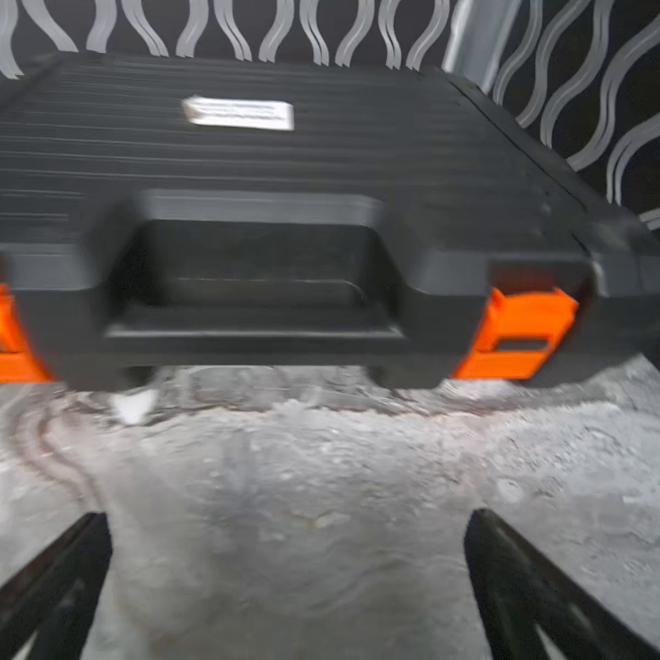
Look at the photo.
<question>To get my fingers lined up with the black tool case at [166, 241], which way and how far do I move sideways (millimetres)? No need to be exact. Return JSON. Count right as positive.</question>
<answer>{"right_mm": -61}</answer>
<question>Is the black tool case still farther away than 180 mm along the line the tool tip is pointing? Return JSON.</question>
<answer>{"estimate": false}</answer>
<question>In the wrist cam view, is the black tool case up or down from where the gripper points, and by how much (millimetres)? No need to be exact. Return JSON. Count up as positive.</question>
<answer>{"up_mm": 42}</answer>
